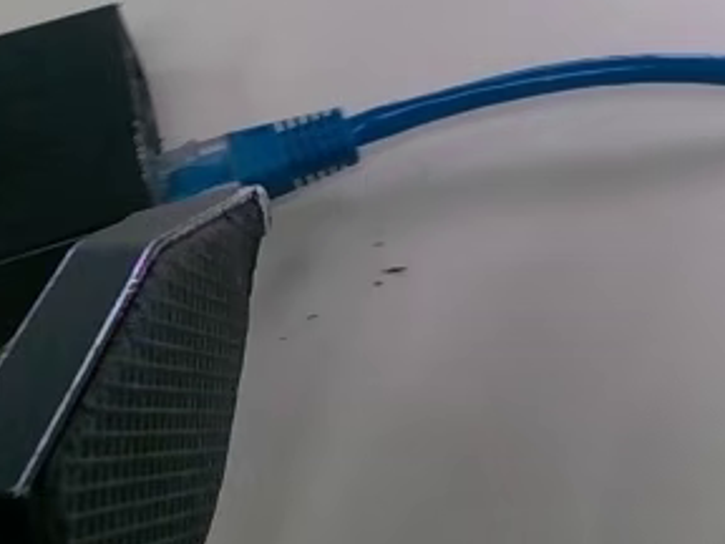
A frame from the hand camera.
The photo places the point at (64, 41) at a depth of 6.5 inches.
Comparing the point at (708, 454) and the point at (179, 530), the more distant object is the point at (708, 454).
As far as I can tell, the point at (81, 34) is 6.5 inches from the camera.
In camera coordinates, the point at (174, 343) has a depth of 3.1 inches.
Of the point at (436, 212) and the point at (185, 51), the camera is farther from the point at (185, 51).
